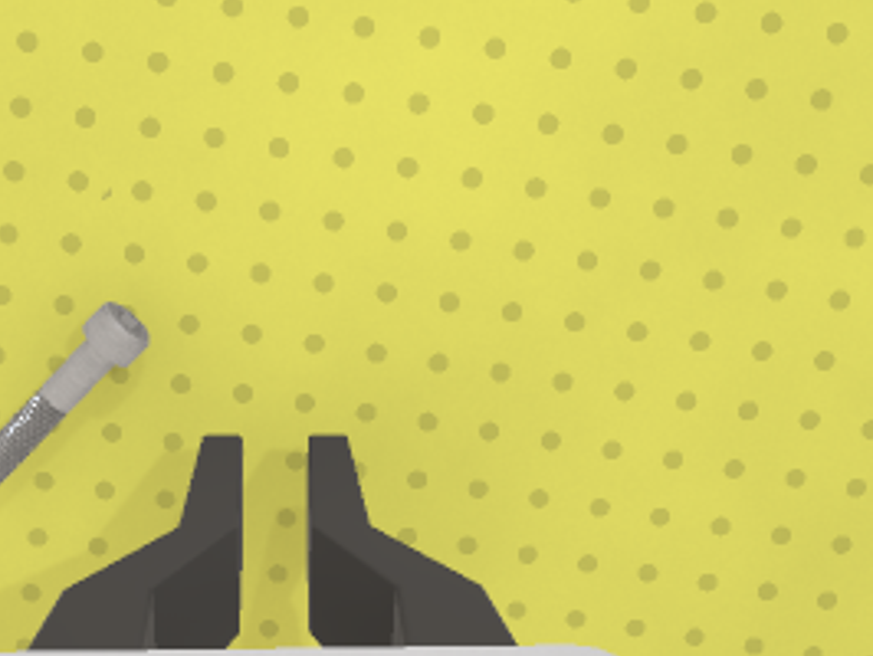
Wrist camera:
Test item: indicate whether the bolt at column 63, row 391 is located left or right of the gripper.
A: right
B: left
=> B
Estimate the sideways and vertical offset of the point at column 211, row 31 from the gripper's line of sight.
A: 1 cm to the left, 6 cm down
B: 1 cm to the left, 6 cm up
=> B
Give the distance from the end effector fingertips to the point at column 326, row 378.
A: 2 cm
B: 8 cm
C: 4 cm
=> A
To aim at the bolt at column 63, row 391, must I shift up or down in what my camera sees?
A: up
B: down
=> A
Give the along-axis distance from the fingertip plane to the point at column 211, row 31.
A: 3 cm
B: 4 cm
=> A
